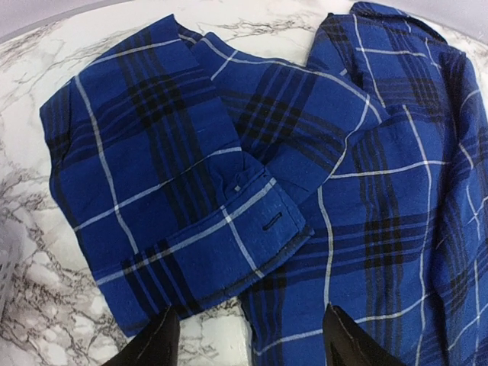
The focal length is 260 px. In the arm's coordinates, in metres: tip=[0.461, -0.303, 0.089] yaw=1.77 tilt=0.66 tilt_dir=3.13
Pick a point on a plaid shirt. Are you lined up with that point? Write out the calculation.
Plaid shirt: at (221, 171)
Spot straight below the gripper: (236, 294)
Error right in the picture ≈ -0.009 m
Error up in the picture ≈ 0.077 m
Picture right, in the arm's axes = (cos(yaw), sin(yaw)) = (cos(1.77), sin(1.77)) = (-0.198, 0.980)
Picture up, in the arm's axes = (-sin(yaw), cos(yaw)) = (-0.980, -0.198)
Move = error right × picture right + error up × picture up = -0.009 × (-0.198, 0.980) + 0.077 × (-0.980, -0.198) = (-0.074, -0.024) m
New position = tip + move = (0.461, -0.303) + (-0.074, -0.024) = (0.387, -0.327) m
Distance to move = √((-0.074)² + (-0.024)²) = 0.078 m
Lined up (within 0.02 m)? 0.078 ≥ 0.02, so no
